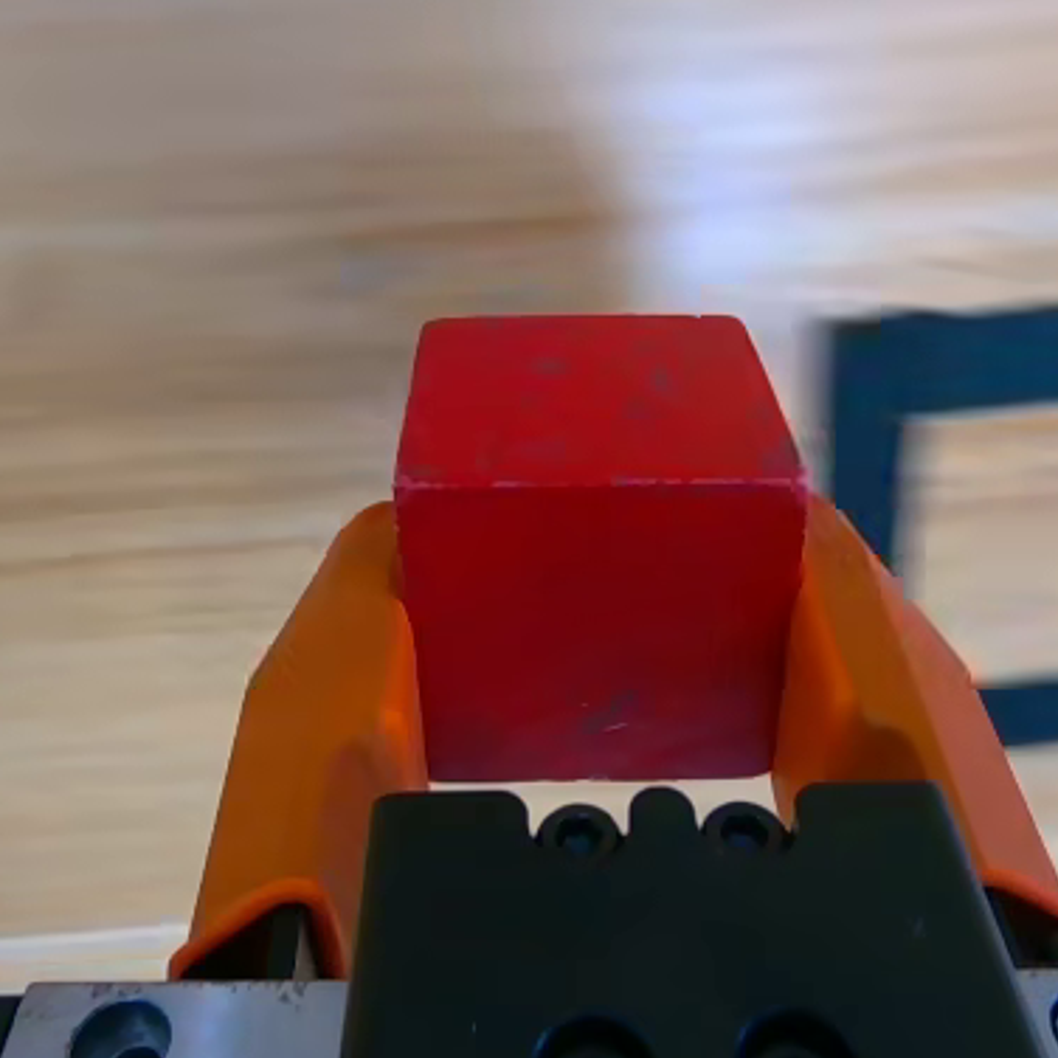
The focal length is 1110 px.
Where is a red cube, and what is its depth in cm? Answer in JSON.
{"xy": [597, 471], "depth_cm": 11.0}
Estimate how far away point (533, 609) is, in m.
0.115
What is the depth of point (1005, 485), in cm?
20.8
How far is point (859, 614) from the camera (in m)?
0.111
